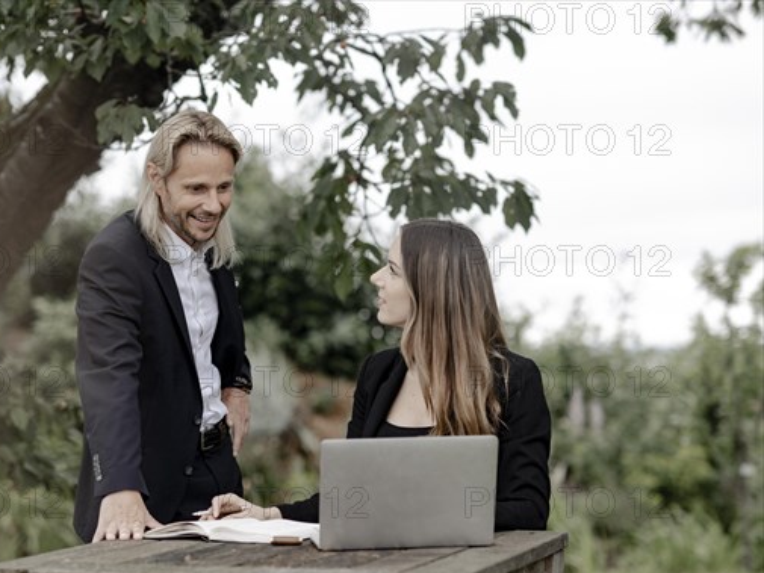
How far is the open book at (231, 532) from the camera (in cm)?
546.9
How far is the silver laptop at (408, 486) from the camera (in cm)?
500.0
